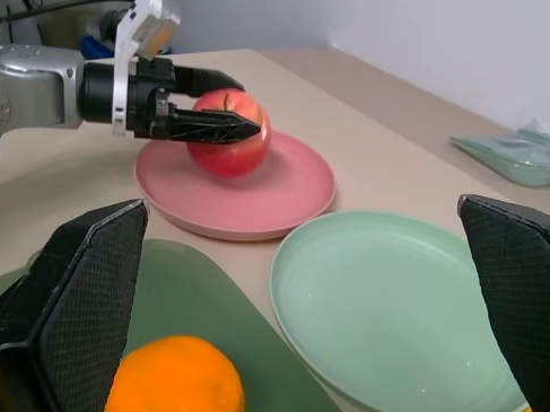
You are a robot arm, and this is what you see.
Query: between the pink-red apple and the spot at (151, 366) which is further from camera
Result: The farther one is the pink-red apple.
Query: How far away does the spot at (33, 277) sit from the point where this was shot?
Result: 0.065 m, roughly.
